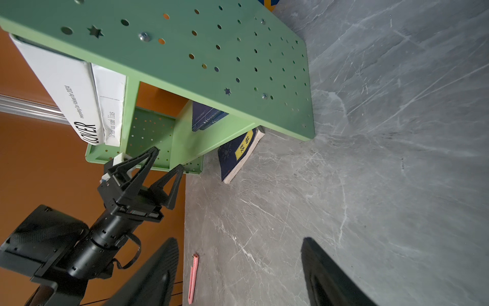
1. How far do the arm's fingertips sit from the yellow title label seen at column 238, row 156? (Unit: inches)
The fingertips are 14.7 inches from the yellow title label seen at column 238, row 156.
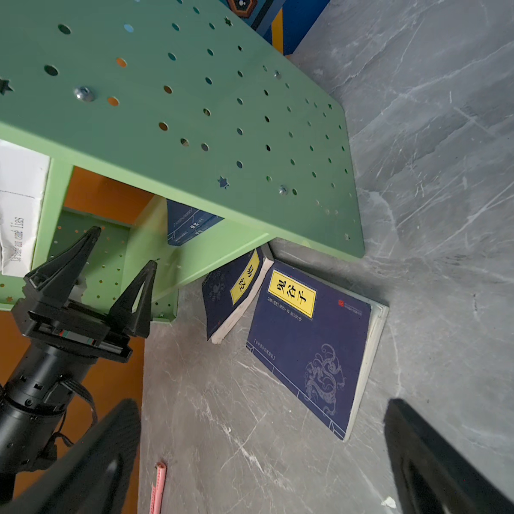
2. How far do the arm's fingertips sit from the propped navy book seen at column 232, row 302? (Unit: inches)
The fingertips are 15.0 inches from the propped navy book seen at column 232, row 302.
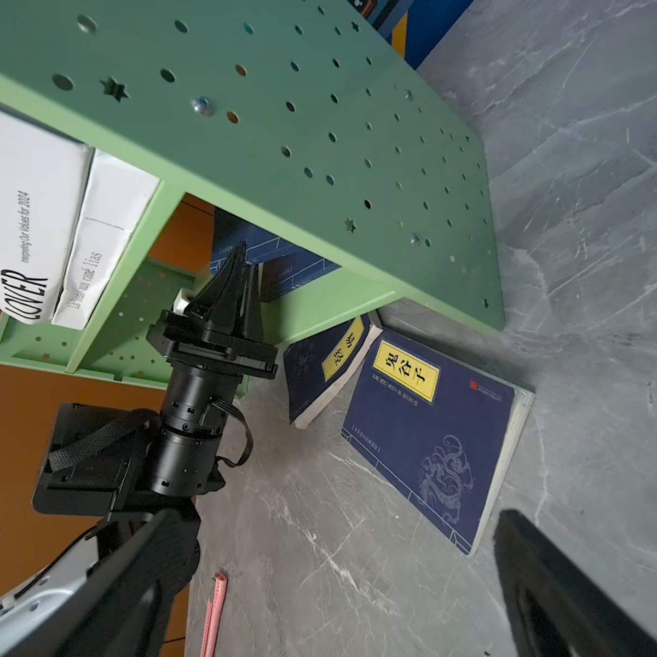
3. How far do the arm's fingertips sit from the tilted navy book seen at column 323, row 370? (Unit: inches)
The fingertips are 15.6 inches from the tilted navy book seen at column 323, row 370.
